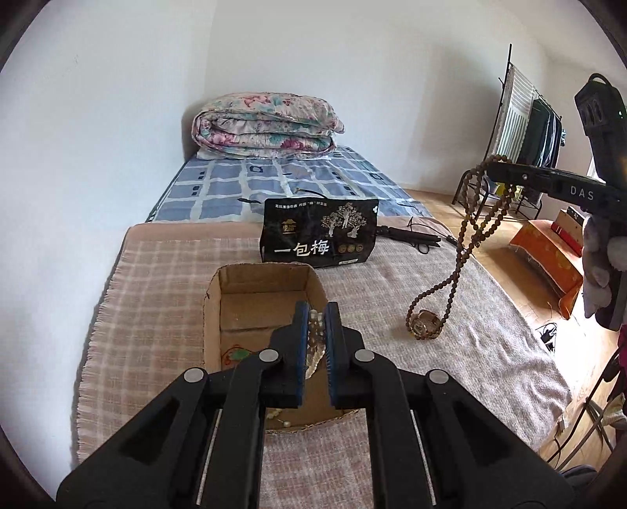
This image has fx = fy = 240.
Guess how far point [298, 152] is from the lens.
1: 115.3 centimeters
2: 225.8 centimeters
=> 1
40 centimeters — is point [180, 157] closer than that to the camera?
1: No
2: Yes
=> 1
What's the camera's distance to point [265, 154]?
1: 110.7 centimeters
2: 56.6 centimeters
3: 29.0 centimeters
4: 14.8 centimeters
=> 1
Quick one: point [219, 147] nearer the lens than point [354, 46]?
1: Yes
2: No
=> 1
Given 300 centimeters, is point [419, 121] nearer the camera than that?
1: No
2: Yes
=> 2
How far away does point [377, 190] sit from the point where this was shot?
1: 100.6 centimeters
2: 304.3 centimeters
3: 174.9 centimeters
=> 1
